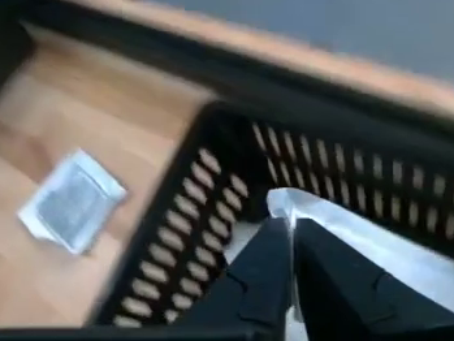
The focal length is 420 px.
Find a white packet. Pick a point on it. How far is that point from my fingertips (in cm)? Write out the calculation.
Where the fingertips would meet: at (295, 233), depth ≈ 10.9 cm
White packet: at (63, 215), depth ≈ 22.6 cm
Forward = object depth - fingertip depth = 22.6 - 10.9 = 11.7 cm
Right of the fingertips ≈ -11.4 cm
Down from the fingertips ≈ 1.0 cm
Straight-line distance = sqrt(forward^2 + right^2 + down^2) = sqrt(11.7^2 + (-11.4)^2 + 1.0^2) = 16.4 cm
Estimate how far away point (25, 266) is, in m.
0.221
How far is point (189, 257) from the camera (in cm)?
16.5
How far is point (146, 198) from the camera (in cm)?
21.2
